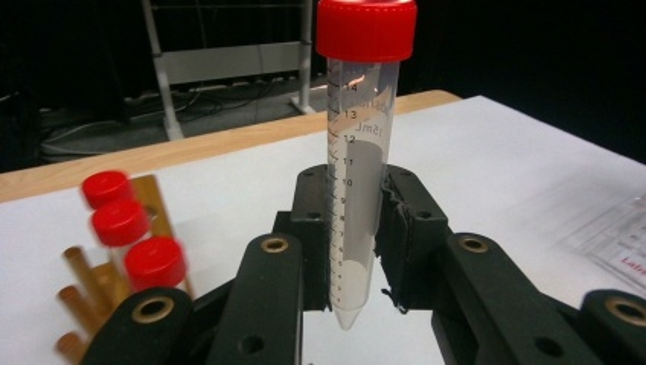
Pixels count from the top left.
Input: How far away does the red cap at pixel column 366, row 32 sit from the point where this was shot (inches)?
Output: 2.5 in
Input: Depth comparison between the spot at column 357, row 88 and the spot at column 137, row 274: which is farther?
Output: the spot at column 137, row 274
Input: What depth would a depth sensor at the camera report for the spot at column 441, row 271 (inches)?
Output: 2.9 in
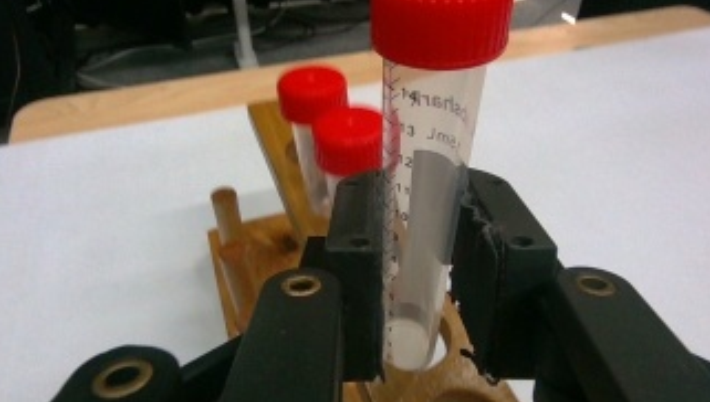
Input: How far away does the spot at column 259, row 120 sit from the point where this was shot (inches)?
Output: 8.3 in
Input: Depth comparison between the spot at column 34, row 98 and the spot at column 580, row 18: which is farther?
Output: the spot at column 580, row 18
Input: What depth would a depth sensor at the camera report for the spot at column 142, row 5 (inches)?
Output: 61.2 in
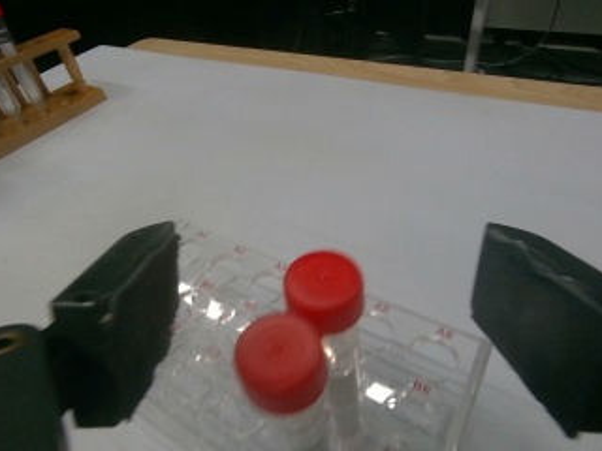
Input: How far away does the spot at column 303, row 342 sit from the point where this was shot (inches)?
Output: 3.6 in
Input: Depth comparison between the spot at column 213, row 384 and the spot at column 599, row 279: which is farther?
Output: the spot at column 213, row 384
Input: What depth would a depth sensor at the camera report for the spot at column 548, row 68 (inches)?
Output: 69.2 in
